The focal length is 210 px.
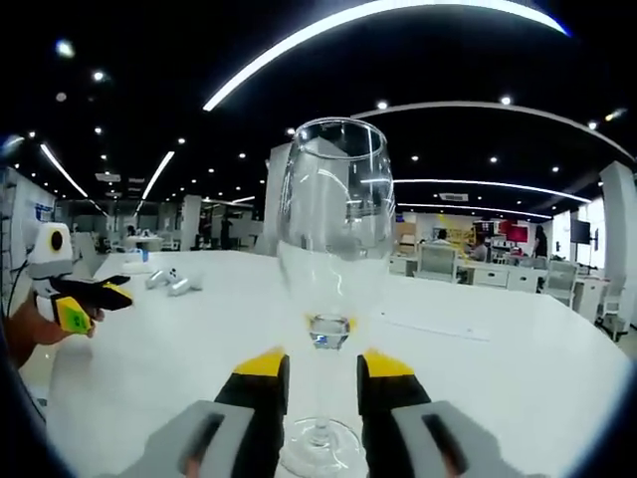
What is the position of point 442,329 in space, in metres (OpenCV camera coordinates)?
(0.261, 0.163, 0.377)

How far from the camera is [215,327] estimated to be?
336mm

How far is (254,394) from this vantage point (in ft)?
0.223

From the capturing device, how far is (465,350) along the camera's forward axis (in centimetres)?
27.7

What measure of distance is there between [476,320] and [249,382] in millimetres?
544

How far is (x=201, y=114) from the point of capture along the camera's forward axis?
8.073 ft

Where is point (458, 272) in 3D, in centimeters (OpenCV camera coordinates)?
(147.2, 20.8, 190.8)

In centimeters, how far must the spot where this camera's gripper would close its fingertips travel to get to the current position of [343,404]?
12.2

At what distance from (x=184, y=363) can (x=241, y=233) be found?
5905mm

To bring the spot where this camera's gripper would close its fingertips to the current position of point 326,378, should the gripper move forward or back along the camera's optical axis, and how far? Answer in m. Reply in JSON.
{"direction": "forward", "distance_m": 0.104}

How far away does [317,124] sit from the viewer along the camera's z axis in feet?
0.301

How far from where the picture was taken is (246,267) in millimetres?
1032

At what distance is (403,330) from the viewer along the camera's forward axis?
15.16 inches

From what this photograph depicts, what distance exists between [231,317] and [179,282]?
0.214m

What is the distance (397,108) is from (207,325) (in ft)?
9.612

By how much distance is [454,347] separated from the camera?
29.4 centimetres

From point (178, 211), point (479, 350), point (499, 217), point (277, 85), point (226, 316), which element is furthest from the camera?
point (178, 211)

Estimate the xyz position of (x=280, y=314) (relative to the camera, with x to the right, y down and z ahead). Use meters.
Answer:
(-0.088, 0.134, 0.445)

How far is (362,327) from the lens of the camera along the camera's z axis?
40.2 cm

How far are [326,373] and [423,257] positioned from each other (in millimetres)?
2151

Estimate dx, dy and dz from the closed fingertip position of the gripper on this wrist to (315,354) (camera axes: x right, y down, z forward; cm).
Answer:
(-1.9, 9.6, 16.4)

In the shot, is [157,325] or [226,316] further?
[226,316]

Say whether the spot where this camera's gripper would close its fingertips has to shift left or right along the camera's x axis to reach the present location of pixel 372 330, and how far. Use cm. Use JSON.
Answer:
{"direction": "right", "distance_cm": 9.1}

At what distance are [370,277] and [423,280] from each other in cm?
97.7

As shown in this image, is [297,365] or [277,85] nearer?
[297,365]

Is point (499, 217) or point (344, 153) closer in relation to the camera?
point (344, 153)

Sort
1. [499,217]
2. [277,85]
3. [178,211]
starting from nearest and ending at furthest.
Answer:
1. [277,85]
2. [499,217]
3. [178,211]
